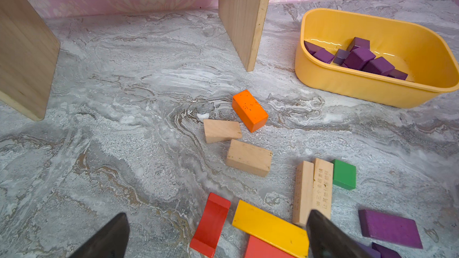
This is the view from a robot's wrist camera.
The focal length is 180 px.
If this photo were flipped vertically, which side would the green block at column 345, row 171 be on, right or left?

right

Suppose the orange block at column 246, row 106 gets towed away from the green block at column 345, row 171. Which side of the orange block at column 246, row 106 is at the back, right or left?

right

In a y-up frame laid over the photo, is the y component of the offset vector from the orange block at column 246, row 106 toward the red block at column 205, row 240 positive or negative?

negative

